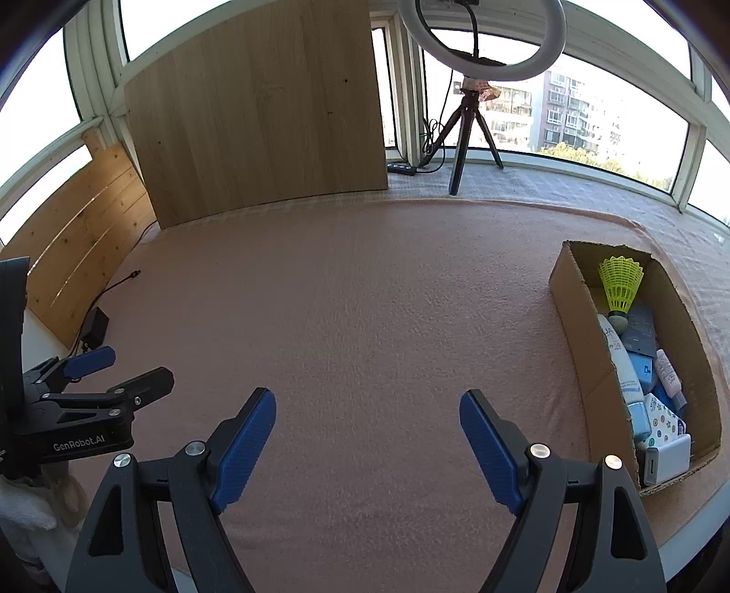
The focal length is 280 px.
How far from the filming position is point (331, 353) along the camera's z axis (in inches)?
10.53

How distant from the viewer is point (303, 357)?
0.880ft

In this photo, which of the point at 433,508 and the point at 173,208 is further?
the point at 173,208

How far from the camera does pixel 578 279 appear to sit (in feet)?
0.682

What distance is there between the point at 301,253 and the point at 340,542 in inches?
13.31

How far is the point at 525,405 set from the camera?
20.8cm

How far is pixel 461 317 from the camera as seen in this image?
27.4cm

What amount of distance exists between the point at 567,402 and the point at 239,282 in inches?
15.99

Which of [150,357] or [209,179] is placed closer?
[150,357]

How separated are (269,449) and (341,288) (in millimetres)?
188

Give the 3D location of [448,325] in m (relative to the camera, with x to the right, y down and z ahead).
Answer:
(0.081, 0.009, 0.270)

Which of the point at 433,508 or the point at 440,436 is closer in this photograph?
the point at 433,508

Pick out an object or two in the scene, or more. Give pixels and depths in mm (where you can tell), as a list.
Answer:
- yellow-green shuttlecock (619, 285)
- bare pink cloth (365, 319): 288 mm
- white block (668, 460)
- white tube (623, 364)
- patterned pouch (662, 422)
- cardboard box (574, 301): 218 mm

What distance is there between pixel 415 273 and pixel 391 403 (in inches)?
6.21

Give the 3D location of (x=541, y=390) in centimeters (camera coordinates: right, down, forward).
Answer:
(15.8, 6.7, 21.2)

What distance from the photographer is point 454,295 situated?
29.2 cm

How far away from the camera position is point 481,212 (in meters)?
0.387

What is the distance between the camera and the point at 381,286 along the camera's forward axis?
0.314 metres
